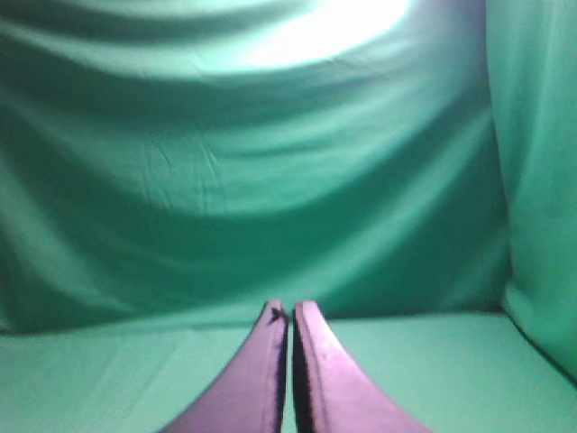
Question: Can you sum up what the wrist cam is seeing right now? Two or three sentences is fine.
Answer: The camera looks out over a flat, empty green surface with wrinkled green fabric hanging behind it and along the right side. The gripper's two dark, purplish fingers reach in from the bottom centre, close together at the tips. There are no separate objects on the surface to pick up.

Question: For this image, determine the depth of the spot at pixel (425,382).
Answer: 0.575 m.

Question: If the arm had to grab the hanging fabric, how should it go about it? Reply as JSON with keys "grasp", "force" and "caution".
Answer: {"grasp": "pinch a loose fold between the fingertips", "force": "gentle", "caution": "move slowly and avoid yanking, since it may pull down or snag"}

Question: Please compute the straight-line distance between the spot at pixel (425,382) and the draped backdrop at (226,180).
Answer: 0.404 m.

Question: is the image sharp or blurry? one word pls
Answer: Blurry

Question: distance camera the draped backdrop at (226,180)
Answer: 0.704 m.

